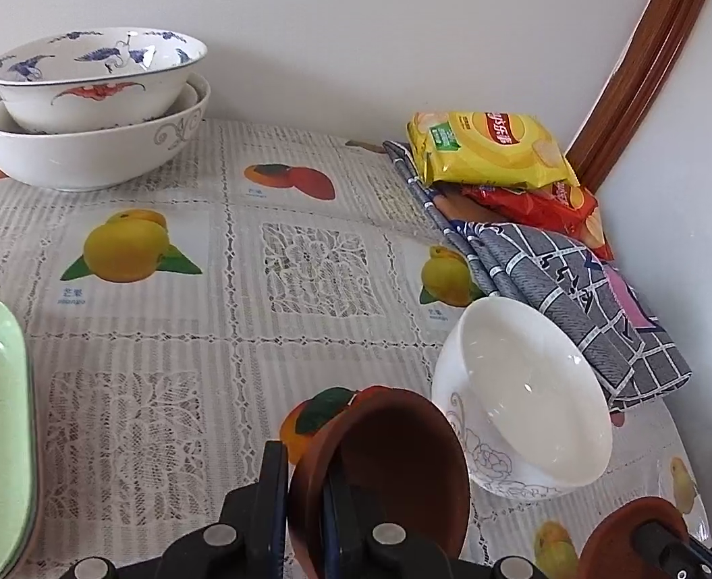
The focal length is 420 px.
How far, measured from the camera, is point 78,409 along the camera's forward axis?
15.9cm

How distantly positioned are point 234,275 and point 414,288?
13.7cm

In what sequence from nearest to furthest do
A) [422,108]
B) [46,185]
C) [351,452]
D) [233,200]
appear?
[351,452] → [46,185] → [233,200] → [422,108]

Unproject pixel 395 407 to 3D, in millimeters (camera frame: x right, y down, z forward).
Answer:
(12, 35, 120)

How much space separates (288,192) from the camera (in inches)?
13.65

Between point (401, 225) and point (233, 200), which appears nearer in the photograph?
point (233, 200)

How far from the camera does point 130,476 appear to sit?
150 millimetres

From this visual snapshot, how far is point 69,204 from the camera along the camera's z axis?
0.247 metres

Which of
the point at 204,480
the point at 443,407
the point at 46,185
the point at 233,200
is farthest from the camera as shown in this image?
the point at 233,200

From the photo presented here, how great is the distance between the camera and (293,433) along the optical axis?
198 millimetres

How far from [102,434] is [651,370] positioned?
476 millimetres

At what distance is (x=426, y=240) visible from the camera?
14.50 inches

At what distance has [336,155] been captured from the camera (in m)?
0.432

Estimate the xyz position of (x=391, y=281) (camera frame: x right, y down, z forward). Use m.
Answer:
(0.026, -0.007, 0.313)

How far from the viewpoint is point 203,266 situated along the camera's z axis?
0.825 ft

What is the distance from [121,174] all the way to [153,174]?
0.057 m

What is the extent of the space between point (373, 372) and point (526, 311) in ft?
0.351

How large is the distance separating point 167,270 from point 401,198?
253 millimetres

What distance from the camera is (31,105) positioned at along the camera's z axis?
0.191m

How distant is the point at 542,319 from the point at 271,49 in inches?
14.58

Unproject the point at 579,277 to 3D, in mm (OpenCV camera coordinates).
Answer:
(222, -19, 371)

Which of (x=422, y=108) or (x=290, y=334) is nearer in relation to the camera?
(x=290, y=334)

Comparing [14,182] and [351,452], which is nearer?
[351,452]
